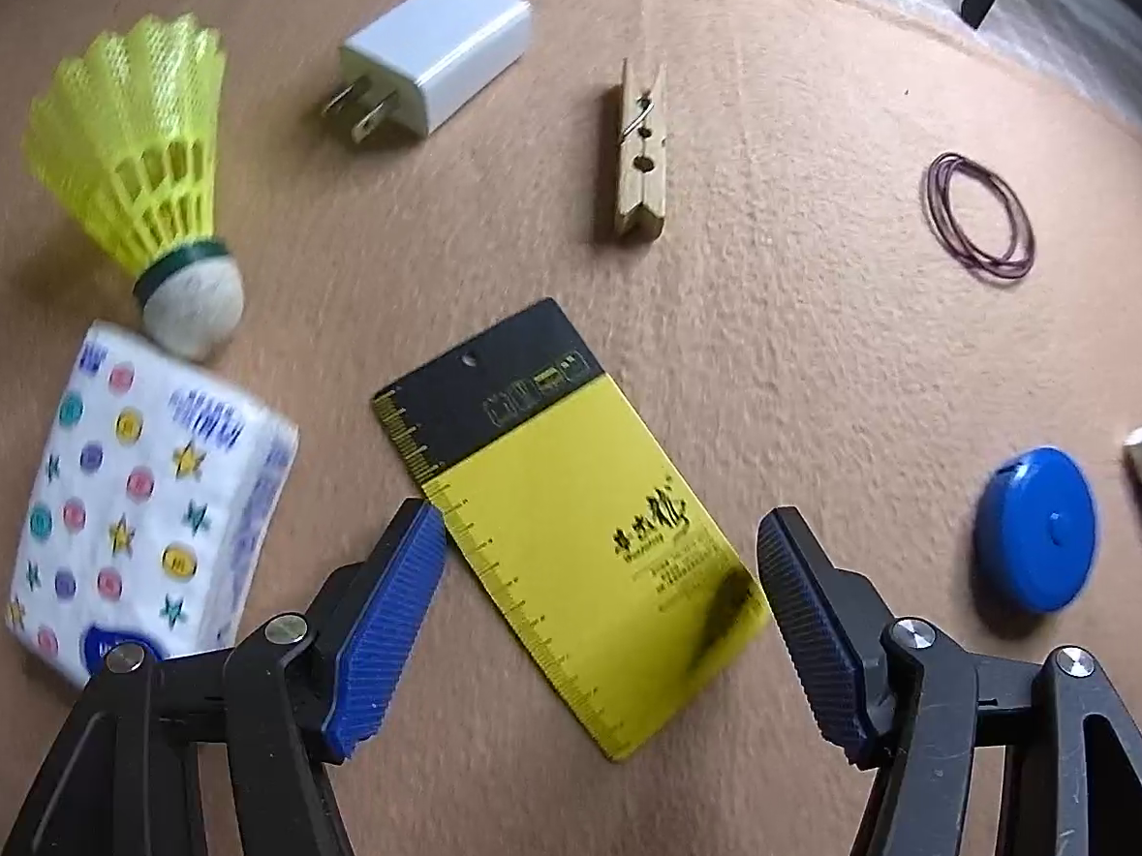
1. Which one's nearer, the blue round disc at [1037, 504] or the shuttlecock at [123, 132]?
It looks like the shuttlecock is nearer.
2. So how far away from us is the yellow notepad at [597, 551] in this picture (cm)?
It's roughly 12.4 centimeters from the lens.
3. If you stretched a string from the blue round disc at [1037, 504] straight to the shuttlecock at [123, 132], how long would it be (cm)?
Roughly 25.3 centimeters in a straight line.
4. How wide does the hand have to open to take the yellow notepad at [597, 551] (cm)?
The yellow notepad at [597, 551]: about 5.0 centimeters.
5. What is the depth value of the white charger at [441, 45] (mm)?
Close to 141 millimeters.
